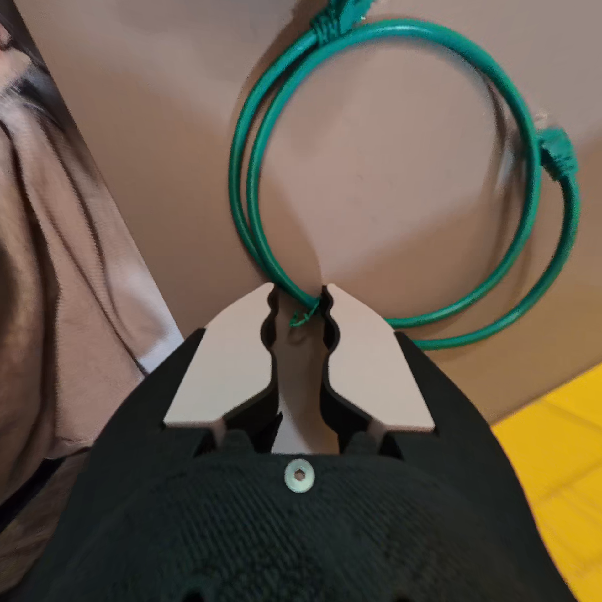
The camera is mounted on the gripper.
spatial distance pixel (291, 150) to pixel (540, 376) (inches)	9
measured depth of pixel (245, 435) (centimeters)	6
